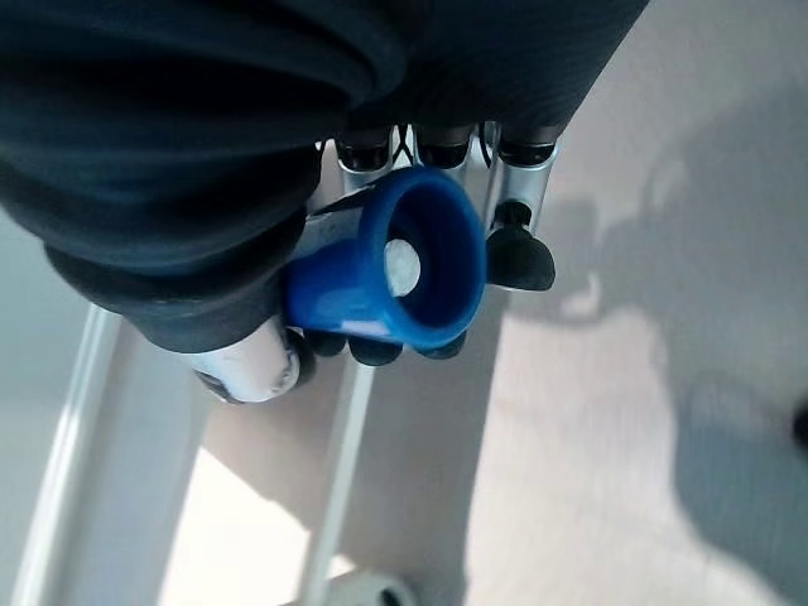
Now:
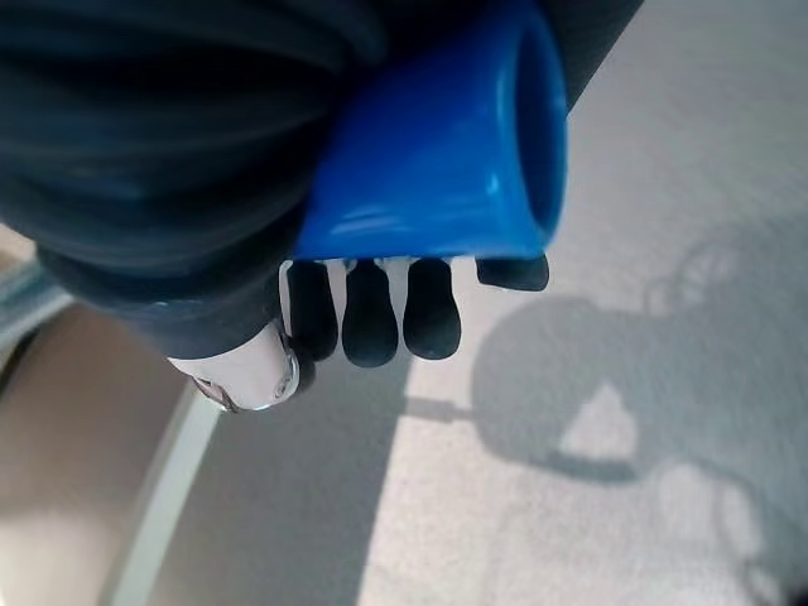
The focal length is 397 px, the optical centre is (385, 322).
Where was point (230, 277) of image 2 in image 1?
on the gripper
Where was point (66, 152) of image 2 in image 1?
on the gripper
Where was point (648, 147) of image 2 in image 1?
[725, 56]
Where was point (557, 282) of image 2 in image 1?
[639, 189]
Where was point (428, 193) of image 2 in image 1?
moved
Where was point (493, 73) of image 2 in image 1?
moved
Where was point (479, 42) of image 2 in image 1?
moved
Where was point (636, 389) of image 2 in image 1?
[699, 271]
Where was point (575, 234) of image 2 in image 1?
[656, 145]
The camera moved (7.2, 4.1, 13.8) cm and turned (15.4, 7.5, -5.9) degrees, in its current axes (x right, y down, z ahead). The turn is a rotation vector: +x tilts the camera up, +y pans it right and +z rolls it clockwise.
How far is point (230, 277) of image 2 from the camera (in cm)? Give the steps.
Same point in image 1: it moves with the camera, so can't triangulate
Depth ≈ 6.4 cm
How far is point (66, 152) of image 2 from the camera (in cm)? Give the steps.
Same point in image 1: it moves with the camera, so can't triangulate
Depth ≈ 4.2 cm
